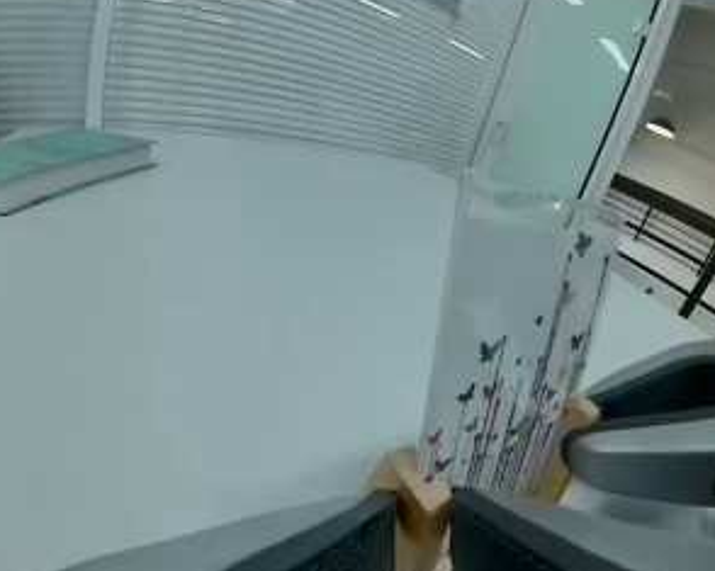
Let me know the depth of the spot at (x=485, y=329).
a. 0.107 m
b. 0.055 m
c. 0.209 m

a.

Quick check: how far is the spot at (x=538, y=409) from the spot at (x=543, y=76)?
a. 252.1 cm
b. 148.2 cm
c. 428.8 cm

b.

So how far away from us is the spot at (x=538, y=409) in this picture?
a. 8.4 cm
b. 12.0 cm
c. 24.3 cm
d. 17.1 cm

b.

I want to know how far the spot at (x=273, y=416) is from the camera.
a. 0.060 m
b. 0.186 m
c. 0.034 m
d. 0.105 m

b.

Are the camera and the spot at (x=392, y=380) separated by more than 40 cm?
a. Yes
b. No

b.

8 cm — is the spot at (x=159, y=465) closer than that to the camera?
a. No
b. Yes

a.

